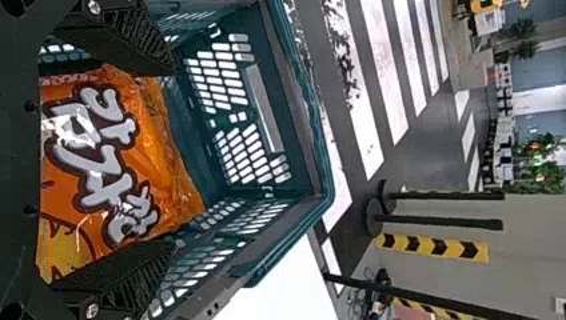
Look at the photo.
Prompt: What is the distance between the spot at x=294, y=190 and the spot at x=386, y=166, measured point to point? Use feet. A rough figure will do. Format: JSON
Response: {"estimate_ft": 9}

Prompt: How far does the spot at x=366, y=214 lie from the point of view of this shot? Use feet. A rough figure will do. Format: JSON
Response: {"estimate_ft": 8}

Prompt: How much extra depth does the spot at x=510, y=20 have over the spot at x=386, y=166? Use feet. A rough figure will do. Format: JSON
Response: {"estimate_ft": 24}

